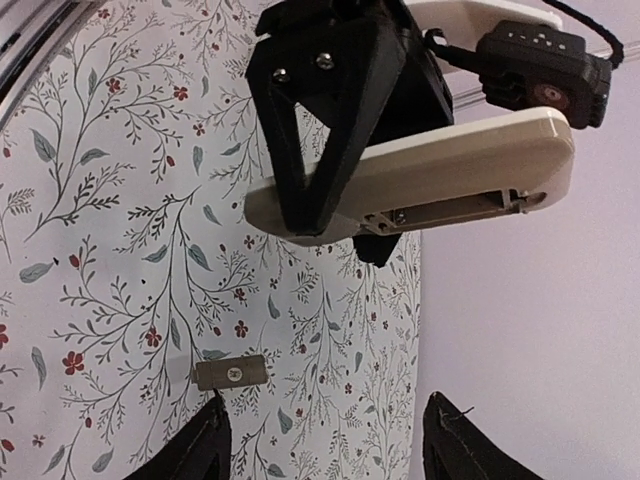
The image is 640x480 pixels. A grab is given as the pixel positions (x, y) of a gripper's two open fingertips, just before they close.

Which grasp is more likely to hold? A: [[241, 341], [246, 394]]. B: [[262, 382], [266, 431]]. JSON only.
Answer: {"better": "A", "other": "misses"}

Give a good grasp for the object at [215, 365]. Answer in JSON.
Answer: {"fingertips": [[222, 346], [229, 397]]}

